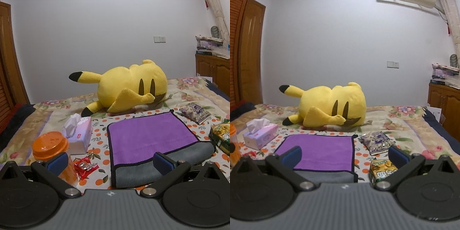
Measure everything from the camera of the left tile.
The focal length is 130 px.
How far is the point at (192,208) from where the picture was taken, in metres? Estimated at 0.040 metres.
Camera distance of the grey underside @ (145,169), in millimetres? Depth: 296 millimetres.
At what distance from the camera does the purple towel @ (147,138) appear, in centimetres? The purple towel @ (147,138) sits about 41.8 centimetres away.
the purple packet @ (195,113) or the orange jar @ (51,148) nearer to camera The closer one is the orange jar.
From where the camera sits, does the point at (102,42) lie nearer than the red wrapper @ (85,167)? No.
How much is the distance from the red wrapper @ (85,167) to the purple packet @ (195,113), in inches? roughly 18.1 inches
